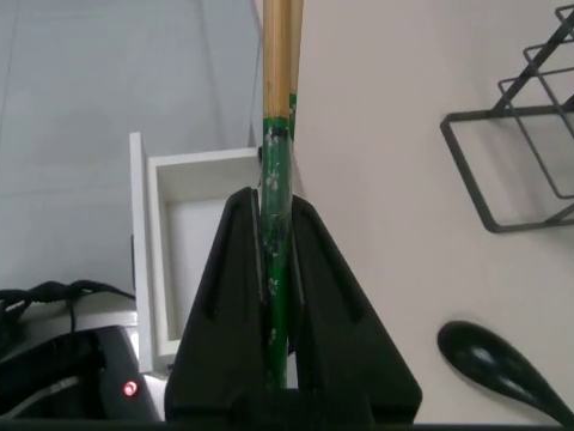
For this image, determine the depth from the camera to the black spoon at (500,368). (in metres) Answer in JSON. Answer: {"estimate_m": 0.270}
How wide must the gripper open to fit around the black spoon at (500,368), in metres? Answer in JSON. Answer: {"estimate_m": 0.031}
